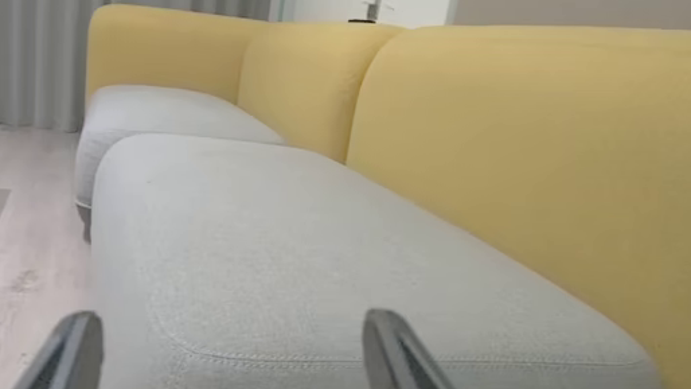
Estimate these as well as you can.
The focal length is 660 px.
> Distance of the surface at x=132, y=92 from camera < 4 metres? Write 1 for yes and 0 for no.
1
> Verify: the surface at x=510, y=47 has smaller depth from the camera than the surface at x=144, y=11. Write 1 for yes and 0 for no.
1
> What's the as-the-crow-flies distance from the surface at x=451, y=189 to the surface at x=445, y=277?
Looks like 0.49 metres.
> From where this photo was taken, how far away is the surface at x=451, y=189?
Depth: 1.23 metres.
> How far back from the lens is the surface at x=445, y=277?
I'd say 0.76 metres.
